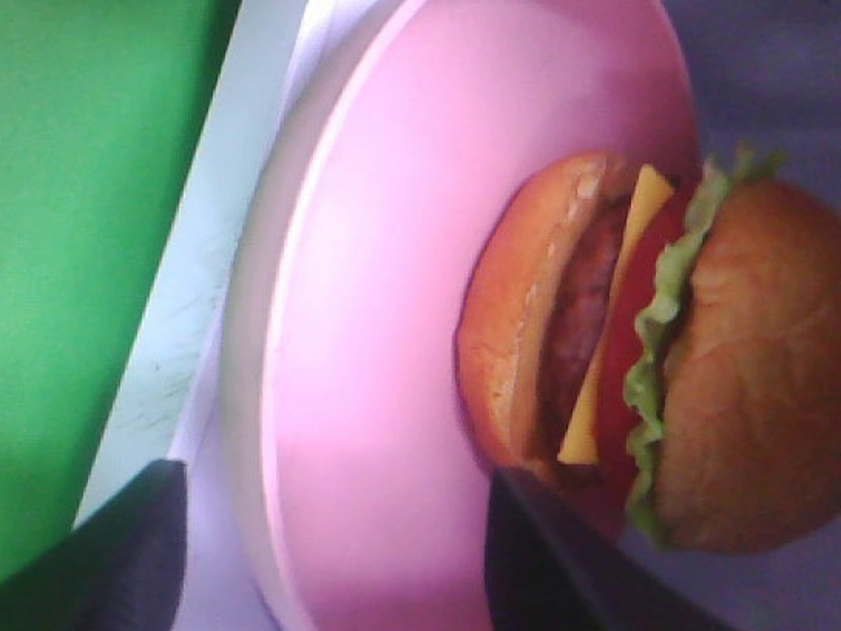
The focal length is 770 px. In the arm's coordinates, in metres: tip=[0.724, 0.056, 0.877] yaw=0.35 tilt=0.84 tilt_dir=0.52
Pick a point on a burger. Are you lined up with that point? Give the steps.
Burger: at (650, 326)
Spot straight below the gripper: (18, 377)
Error right in the picture ≈ 0.110 m
Error up in the picture ≈ 0.011 m
Picture right, in the arm's axes = (cos(yaw), sin(yaw)) = (cos(0.35), sin(0.35)) = (0.939, 0.343)
Picture up, in the arm's axes = (-sin(yaw), cos(yaw)) = (-0.343, 0.939)
Move = error right × picture right + error up × picture up = 0.110 × (0.939, 0.343) + 0.011 × (-0.343, 0.939) = (0.100, 0.048) m
New position = tip + move = (0.724, 0.056) + (0.100, 0.048) = (0.824, 0.104) m
Distance to move = √(0.100² + 0.048²) = 0.111 m
Lined up (within 0.02 m)? 0.111 ≥ 0.02, so no
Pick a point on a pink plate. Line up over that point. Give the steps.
Pink plate: at (472, 79)
Spot straight below the gripper: (18, 377)
Error right in the picture ≈ 0.108 m
Error up in the picture ≈ 0.072 m
Picture right, in the arm's axes = (cos(yaw), sin(yaw)) = (cos(0.35), sin(0.35)) = (0.939, 0.343)
Picture up, in the arm's axes = (-sin(yaw), cos(yaw)) = (-0.343, 0.939)
Move = error right × picture right + error up × picture up = 0.108 × (0.939, 0.343) + 0.072 × (-0.343, 0.939) = (0.077, 0.105) m
New position = tip + move = (0.724, 0.056) + (0.077, 0.105) = (0.801, 0.161) m
Distance to move = √(0.077² + 0.105²) = 0.130 m
Lined up before moving (within 0.02 m)? 0.130 ≥ 0.02, so no
